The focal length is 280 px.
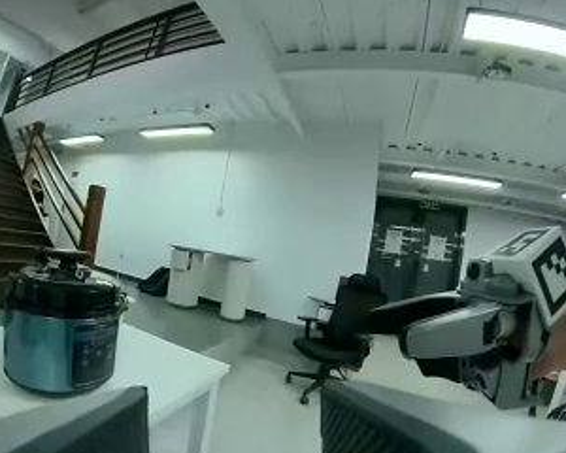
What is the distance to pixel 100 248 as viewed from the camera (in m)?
4.375

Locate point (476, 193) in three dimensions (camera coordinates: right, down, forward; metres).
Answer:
(3.419, -0.616, 4.717)

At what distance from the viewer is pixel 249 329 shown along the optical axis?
9.797 ft

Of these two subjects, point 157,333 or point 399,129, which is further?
point 399,129

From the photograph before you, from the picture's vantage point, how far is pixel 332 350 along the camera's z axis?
89.44 inches

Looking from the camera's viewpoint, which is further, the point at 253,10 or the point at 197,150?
the point at 197,150

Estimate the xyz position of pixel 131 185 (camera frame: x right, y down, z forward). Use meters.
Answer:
(-2.538, -0.731, 4.370)

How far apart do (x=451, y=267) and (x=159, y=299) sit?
533.6cm

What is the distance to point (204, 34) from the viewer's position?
2848 millimetres

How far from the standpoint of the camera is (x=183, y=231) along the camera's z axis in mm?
3960

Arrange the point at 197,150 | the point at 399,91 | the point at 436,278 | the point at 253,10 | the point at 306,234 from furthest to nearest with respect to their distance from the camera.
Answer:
the point at 436,278
the point at 197,150
the point at 306,234
the point at 399,91
the point at 253,10

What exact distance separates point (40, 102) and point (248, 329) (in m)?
5.039

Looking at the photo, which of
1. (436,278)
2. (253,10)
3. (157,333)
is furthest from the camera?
(436,278)

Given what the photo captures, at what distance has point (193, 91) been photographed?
296.1cm

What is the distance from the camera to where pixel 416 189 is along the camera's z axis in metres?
4.685

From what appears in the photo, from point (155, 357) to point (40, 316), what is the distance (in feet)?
1.424

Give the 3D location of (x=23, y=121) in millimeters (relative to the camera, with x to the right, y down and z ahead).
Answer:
(-4690, -2100, 3851)

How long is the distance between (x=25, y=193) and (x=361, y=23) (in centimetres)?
467.4

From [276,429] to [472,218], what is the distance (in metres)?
5.395

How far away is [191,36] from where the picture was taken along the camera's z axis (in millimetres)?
2892

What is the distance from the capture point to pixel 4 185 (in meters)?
2.939

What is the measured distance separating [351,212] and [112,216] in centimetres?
389.5

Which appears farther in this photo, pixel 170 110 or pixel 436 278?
pixel 436 278
